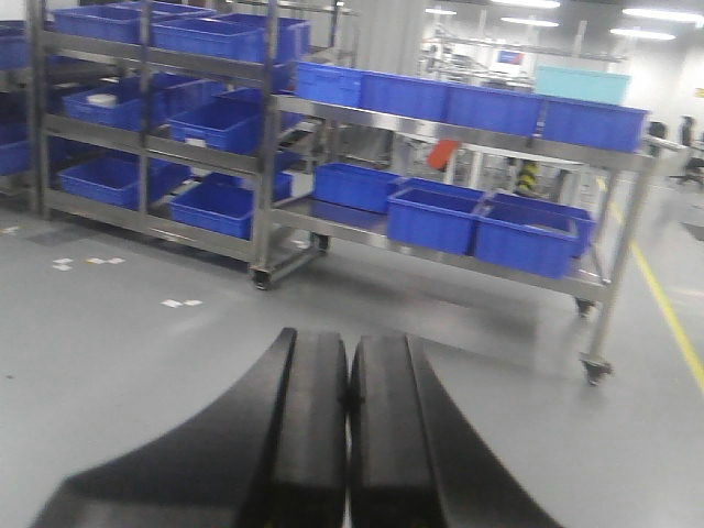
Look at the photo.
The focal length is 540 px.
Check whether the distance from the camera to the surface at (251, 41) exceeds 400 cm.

No

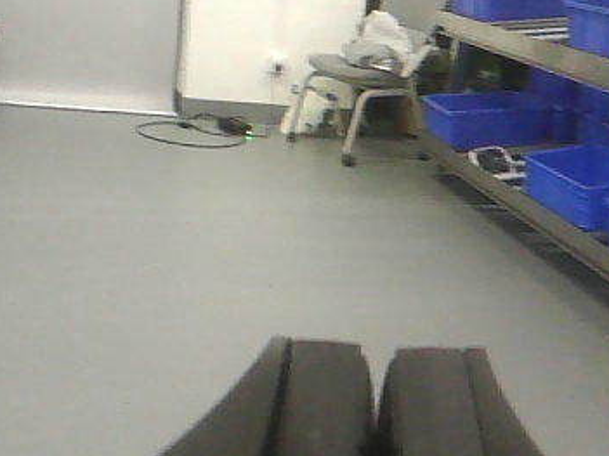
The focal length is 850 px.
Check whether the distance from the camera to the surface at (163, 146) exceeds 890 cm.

No

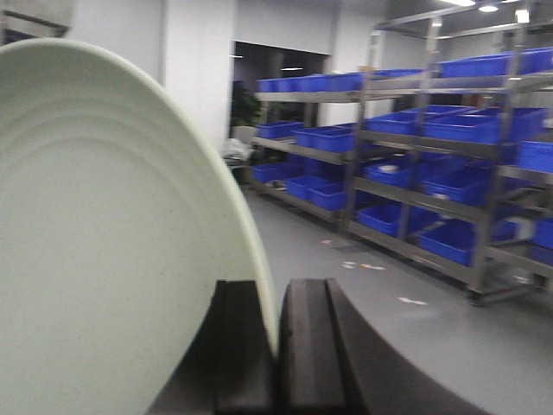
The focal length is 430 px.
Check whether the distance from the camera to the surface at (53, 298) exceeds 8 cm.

Yes

